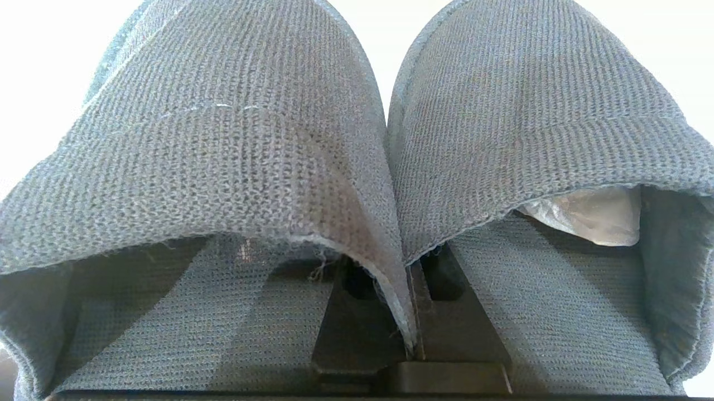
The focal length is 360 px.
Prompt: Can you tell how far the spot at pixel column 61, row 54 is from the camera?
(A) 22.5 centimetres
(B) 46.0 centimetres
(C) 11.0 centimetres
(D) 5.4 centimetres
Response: (B) 46.0 centimetres

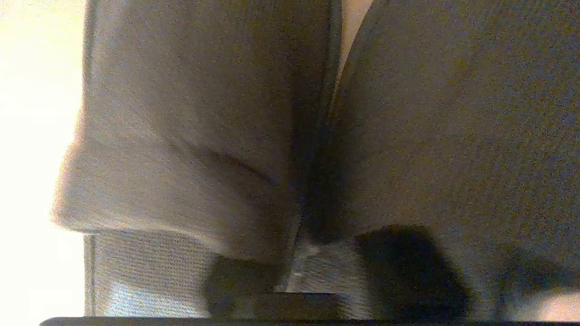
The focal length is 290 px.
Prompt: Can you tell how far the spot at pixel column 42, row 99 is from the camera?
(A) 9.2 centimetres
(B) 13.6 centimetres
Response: (B) 13.6 centimetres

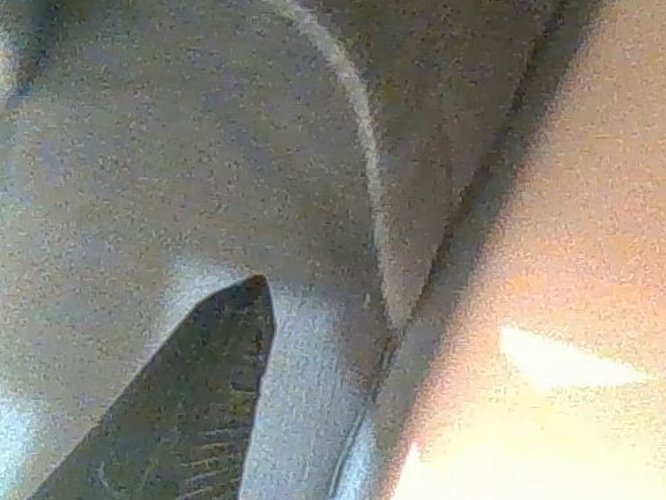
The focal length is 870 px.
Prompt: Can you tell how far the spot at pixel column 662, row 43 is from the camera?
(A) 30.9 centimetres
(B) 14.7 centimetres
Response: (B) 14.7 centimetres

